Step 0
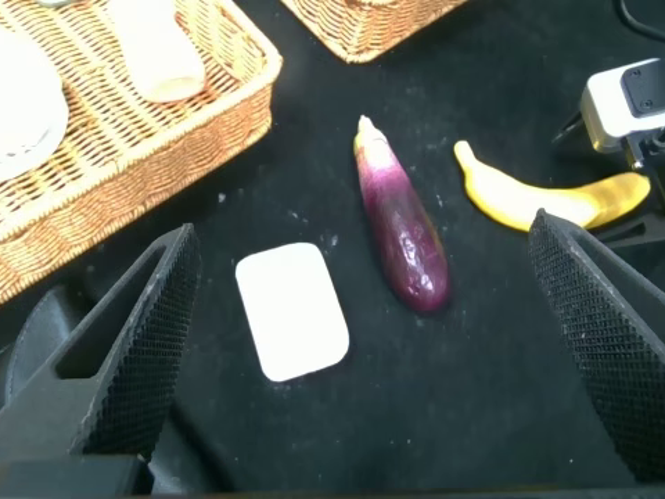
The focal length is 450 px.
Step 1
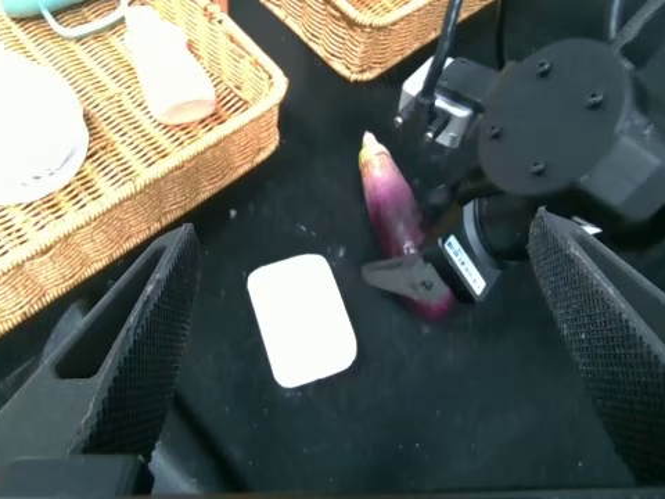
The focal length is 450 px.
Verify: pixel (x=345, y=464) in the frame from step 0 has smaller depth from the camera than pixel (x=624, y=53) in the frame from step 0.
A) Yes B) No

A)

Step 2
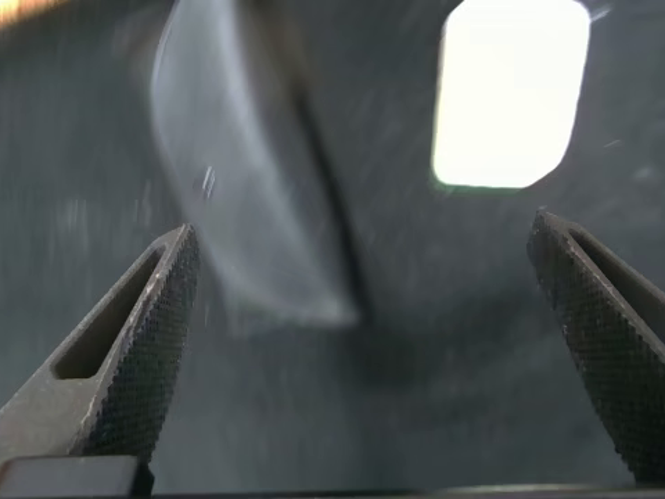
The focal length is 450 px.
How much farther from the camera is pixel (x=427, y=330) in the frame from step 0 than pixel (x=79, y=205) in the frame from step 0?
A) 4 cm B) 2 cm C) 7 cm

C)

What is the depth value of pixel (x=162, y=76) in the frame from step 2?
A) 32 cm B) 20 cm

B)

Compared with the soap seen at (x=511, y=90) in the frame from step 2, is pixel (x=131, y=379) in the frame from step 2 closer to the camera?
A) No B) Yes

B)

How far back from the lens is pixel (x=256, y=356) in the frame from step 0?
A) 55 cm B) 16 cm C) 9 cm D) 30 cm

D)

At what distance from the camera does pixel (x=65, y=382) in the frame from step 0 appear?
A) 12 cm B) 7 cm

B)

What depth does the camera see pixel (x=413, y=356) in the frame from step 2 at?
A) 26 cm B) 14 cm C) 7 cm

A)

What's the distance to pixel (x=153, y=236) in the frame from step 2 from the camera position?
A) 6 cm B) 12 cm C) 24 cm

C)

